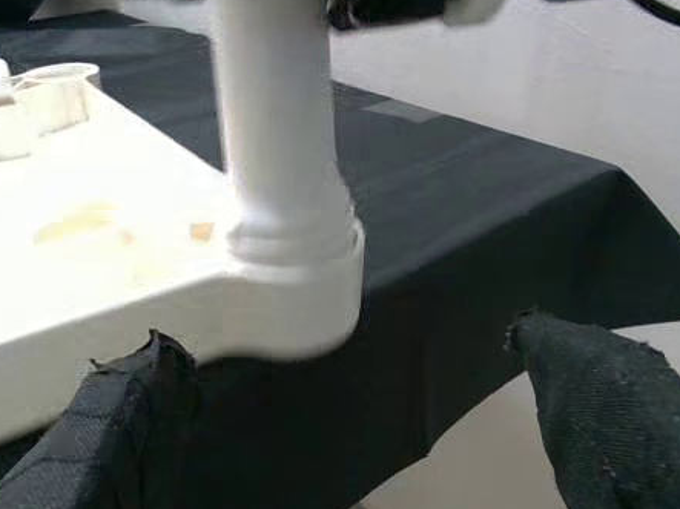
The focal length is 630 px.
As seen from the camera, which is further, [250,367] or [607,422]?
[250,367]

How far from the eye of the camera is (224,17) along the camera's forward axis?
18.1cm

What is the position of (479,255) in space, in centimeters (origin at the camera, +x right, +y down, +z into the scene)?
(7.0, 0.1, 31.1)

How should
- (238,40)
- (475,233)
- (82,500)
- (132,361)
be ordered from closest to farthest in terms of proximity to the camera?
(82,500)
(132,361)
(238,40)
(475,233)

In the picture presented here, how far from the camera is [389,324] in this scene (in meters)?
0.272

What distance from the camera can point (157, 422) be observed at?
0.277 ft

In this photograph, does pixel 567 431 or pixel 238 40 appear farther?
pixel 238 40

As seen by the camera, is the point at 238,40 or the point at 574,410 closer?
the point at 574,410

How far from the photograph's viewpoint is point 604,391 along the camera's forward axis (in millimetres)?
78

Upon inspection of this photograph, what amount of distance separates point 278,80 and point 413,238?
13.7cm

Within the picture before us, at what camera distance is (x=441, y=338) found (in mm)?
303

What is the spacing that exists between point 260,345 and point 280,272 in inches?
1.27

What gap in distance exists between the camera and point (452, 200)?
350 millimetres

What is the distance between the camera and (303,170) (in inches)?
8.26

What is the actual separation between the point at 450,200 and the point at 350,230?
0.135 m

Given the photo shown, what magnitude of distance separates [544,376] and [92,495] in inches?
2.58

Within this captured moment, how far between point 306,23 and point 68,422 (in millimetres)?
141

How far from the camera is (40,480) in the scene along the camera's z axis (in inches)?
2.54

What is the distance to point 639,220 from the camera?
1.255ft

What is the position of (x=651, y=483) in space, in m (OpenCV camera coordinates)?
(0.034, 0.025, 0.067)

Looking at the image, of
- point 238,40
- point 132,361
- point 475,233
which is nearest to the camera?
point 132,361

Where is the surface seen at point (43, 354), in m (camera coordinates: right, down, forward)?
(-0.091, 0.031, 0.186)

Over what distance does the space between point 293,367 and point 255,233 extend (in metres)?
0.056
